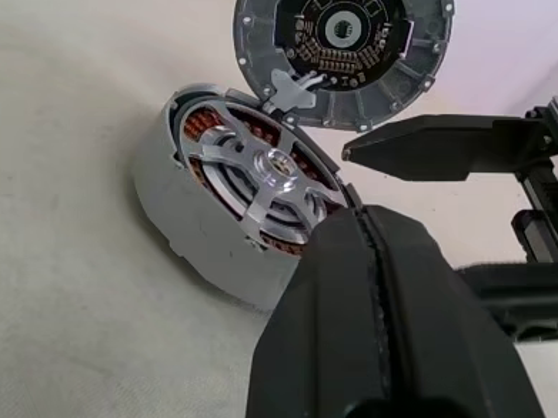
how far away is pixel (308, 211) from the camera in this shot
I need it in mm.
~208 mm
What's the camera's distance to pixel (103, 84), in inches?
~9.3 in
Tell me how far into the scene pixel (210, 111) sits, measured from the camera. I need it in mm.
~216 mm
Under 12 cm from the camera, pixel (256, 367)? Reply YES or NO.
YES
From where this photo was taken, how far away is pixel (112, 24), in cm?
~27.3 cm
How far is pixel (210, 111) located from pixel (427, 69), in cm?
~9.5 cm
